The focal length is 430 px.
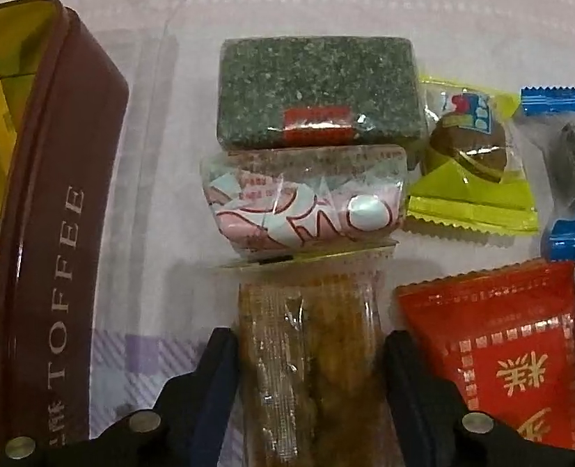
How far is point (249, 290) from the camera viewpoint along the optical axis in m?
0.116

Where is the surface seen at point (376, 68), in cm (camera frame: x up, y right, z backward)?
(4.8, 2.5, -11.6)

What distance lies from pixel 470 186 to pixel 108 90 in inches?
4.78

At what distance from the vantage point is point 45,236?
10.6cm

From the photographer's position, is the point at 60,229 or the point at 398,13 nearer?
the point at 60,229

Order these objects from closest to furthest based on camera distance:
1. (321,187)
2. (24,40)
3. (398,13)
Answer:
1. (321,187)
2. (24,40)
3. (398,13)

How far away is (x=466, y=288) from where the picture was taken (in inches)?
4.78

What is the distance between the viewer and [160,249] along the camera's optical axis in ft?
0.448

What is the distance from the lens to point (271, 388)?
0.107 metres

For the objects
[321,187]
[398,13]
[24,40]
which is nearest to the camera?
[321,187]

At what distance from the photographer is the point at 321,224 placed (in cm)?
10.3

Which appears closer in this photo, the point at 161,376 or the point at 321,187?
the point at 321,187

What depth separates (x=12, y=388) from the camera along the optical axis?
8.9cm

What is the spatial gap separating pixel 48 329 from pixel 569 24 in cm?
22.7

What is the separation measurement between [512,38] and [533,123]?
0.041 m

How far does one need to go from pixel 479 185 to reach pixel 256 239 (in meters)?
0.065

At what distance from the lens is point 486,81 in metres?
0.138

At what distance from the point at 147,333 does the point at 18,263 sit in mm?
51

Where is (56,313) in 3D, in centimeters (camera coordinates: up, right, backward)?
(-2.4, -6.8, -11.2)

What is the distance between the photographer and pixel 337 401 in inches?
4.13

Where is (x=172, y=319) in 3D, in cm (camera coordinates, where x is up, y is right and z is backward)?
(-2.7, -3.7, -13.2)

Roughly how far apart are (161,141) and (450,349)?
116 millimetres
